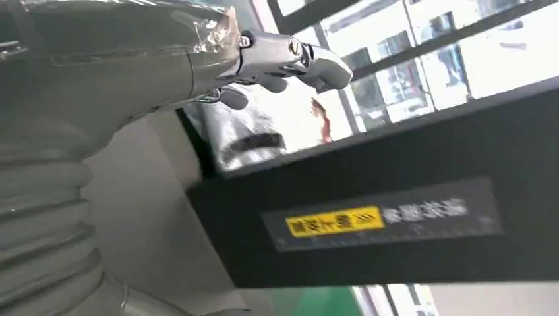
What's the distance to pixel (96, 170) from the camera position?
Somewhere near 26.3 centimetres.

